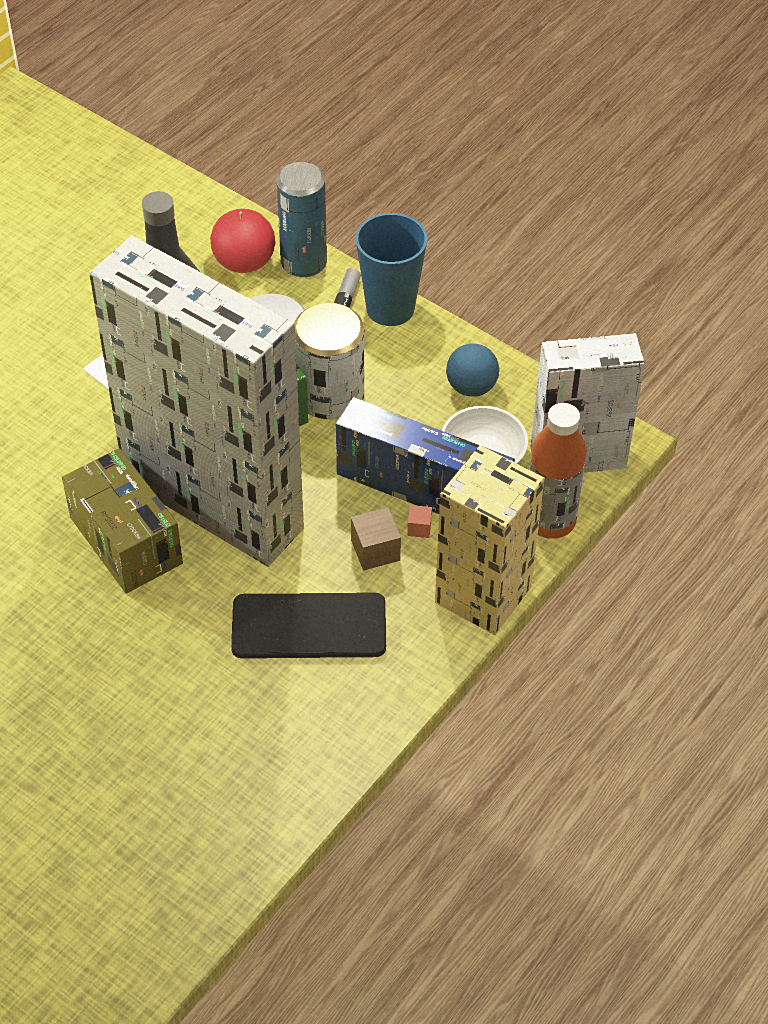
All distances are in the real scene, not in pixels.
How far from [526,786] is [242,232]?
1.038m

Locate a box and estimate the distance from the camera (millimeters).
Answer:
[594, 393], 1866 millimeters

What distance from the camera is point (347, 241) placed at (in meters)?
3.423

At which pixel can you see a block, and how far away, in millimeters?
(419, 521), 1901 millimeters

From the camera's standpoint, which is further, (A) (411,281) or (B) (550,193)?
(B) (550,193)

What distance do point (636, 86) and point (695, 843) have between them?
1.644m

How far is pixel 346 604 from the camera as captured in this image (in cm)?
185.6

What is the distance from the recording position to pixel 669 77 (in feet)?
12.148

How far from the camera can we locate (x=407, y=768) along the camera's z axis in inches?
108.90

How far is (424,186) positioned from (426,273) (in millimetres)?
225

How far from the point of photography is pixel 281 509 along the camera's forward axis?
6.070 feet

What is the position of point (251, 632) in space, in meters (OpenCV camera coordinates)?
(-0.130, 0.118, 1.836)

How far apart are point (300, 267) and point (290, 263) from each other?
0.012 m

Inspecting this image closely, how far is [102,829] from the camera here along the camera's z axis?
1.715 metres

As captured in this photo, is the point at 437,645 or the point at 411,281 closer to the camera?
the point at 437,645

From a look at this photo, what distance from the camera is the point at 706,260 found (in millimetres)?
3400

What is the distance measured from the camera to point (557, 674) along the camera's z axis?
2.866 m

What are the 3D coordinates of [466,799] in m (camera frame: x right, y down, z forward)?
(0.120, 0.419, 2.736)

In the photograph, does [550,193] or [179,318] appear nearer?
[179,318]
